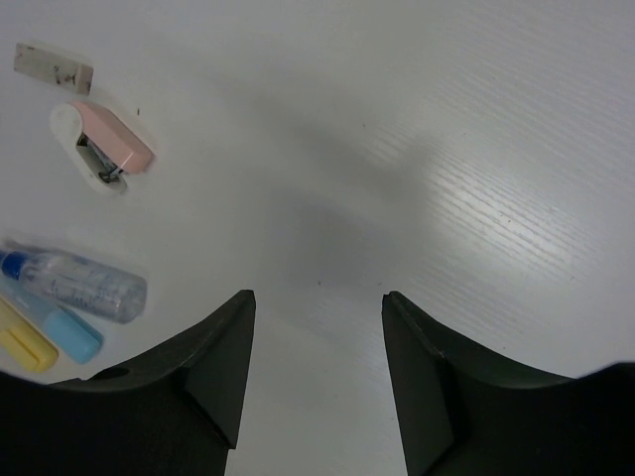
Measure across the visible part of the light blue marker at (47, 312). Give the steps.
Physical size ~ 9.3 cm
Endpoints: (8, 278), (95, 354)
Size in the image = sqrt((95 - 8)**2 + (354 - 278)**2) = 116 px
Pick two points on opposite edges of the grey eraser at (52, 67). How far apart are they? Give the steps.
Physical size ~ 2.2 cm
Endpoints: (48, 82), (58, 53)
Size in the image = sqrt((58 - 48)**2 + (82 - 53)**2) = 31 px
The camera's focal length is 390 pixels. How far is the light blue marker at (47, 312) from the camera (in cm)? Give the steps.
Depth = focal length * physical size / size in the image = 390 * 9.3 / 116 = 31.3 cm
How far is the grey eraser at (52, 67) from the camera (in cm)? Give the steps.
Depth = focal length * physical size / size in the image = 390 * 2.2 / 31 = 27.7 cm
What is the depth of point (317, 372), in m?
0.280
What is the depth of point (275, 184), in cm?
26.3
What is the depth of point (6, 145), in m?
0.303
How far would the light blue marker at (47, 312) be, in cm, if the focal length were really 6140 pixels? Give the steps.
Depth = focal length * physical size / size in the image = 6140 * 9.3 / 116 = 492.3 cm
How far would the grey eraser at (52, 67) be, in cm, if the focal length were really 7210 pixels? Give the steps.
Depth = focal length * physical size / size in the image = 7210 * 2.2 / 31 = 511.7 cm
